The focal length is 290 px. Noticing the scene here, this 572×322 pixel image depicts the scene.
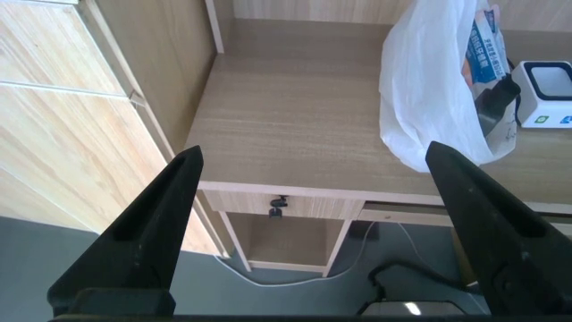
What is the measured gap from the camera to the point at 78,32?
317 millimetres

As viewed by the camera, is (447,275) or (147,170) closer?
(147,170)

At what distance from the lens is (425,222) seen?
0.54 m

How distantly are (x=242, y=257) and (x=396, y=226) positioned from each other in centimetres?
60.0

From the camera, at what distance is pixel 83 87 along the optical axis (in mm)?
389

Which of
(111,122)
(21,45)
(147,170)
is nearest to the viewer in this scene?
(21,45)

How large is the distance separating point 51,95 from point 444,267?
3.873 ft

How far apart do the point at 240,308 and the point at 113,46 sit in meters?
0.87

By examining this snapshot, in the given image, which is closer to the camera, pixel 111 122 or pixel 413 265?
pixel 111 122

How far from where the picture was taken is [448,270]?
3.383 feet

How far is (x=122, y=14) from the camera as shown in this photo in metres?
0.35

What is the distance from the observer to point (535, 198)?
0.43 meters

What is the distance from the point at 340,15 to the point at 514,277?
70.3 centimetres

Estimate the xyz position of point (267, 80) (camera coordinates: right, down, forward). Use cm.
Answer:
(-3.0, -16.6, 56.9)

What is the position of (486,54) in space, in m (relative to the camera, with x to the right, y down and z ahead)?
(0.286, -0.160, 0.412)

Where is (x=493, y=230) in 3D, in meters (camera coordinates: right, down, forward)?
(0.062, 0.019, 0.087)

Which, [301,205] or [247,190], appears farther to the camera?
[301,205]

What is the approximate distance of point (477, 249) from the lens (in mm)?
95

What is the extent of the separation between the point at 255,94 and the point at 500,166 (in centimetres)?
42.6

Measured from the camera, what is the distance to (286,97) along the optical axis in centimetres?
54.5

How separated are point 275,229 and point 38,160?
65.3 cm

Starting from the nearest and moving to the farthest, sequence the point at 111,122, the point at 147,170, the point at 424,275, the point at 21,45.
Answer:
the point at 21,45
the point at 111,122
the point at 147,170
the point at 424,275

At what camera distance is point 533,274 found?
7.3 cm
